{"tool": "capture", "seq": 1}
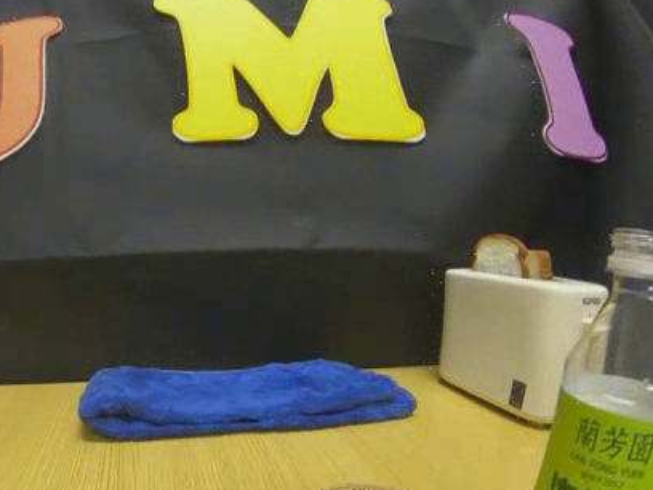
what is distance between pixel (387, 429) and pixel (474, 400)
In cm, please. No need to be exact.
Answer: 16
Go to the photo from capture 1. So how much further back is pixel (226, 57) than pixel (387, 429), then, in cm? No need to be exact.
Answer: 21
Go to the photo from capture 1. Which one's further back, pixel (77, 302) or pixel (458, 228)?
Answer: pixel (458, 228)
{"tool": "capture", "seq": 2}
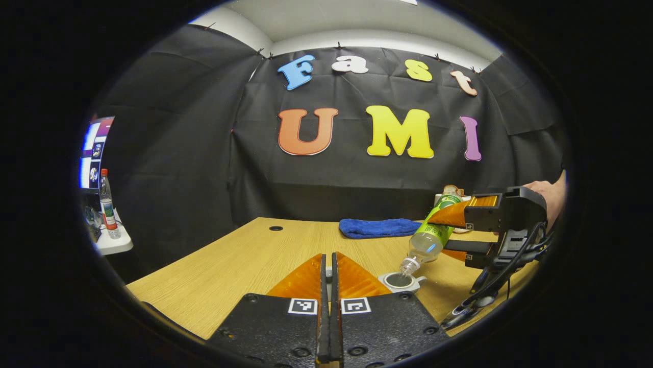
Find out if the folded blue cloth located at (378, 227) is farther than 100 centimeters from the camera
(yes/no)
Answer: No.
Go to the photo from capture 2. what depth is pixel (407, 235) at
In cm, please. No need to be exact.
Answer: 51
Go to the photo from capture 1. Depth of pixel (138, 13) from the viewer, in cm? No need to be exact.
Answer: 66
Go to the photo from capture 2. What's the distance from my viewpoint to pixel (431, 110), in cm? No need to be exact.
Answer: 67
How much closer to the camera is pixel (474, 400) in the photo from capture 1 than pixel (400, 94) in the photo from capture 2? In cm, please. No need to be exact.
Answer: 12
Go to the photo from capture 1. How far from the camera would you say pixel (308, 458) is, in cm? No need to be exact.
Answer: 38
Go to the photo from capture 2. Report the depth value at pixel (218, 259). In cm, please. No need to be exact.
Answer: 29
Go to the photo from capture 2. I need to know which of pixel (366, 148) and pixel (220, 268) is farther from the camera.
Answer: pixel (366, 148)
